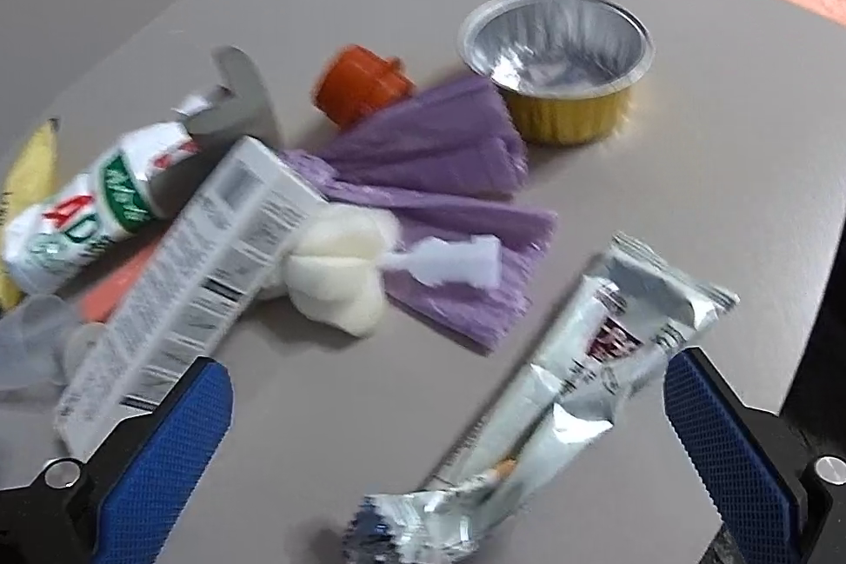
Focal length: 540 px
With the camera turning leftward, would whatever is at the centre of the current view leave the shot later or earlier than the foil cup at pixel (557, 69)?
later
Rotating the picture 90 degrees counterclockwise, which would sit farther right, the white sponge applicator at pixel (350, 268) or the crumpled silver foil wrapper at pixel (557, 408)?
the crumpled silver foil wrapper
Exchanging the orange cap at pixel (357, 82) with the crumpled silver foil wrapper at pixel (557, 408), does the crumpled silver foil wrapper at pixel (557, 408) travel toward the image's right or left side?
left
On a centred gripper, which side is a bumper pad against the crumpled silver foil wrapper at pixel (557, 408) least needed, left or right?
left
